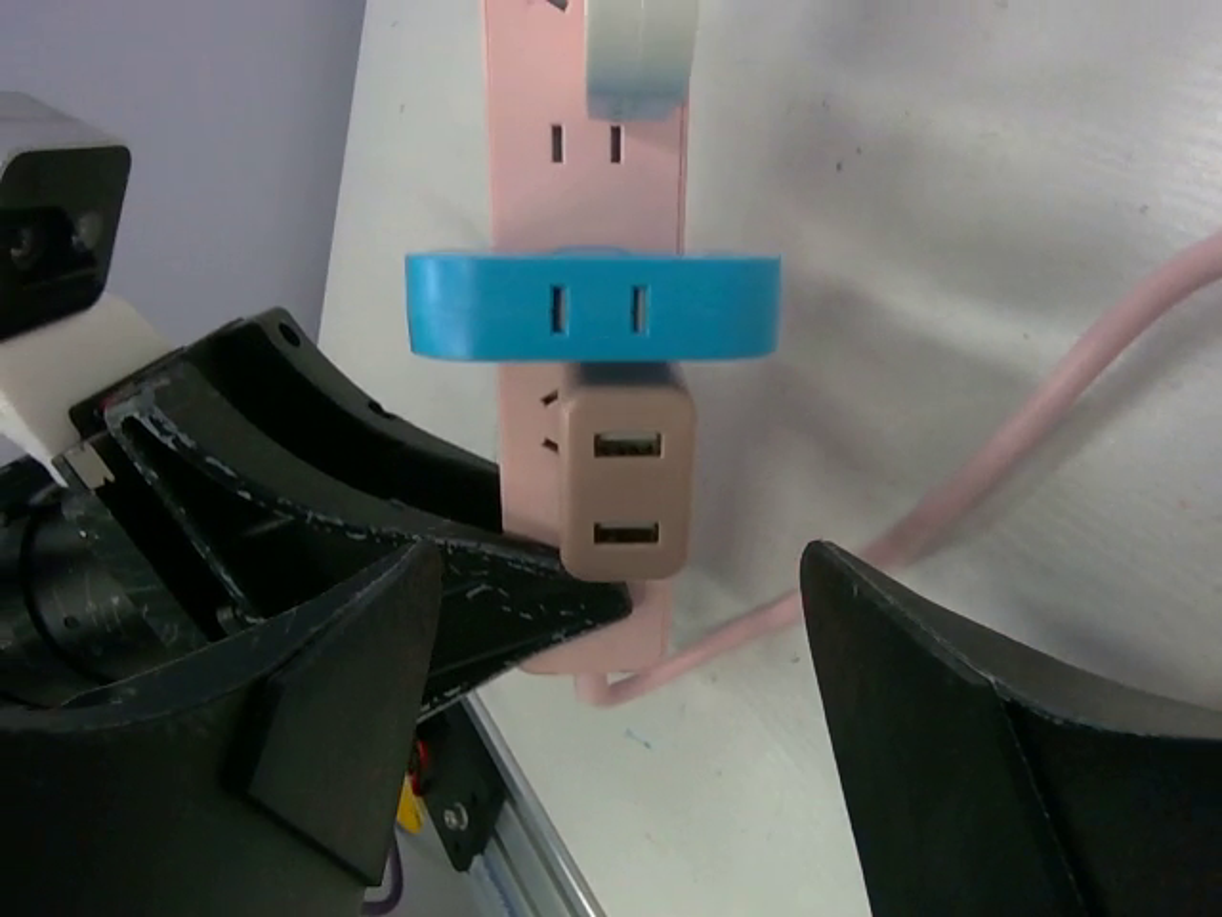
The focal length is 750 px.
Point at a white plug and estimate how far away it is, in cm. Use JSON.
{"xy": [640, 54], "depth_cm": 11.5}
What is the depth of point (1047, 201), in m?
0.161
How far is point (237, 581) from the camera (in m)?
0.165
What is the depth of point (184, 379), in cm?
16.3
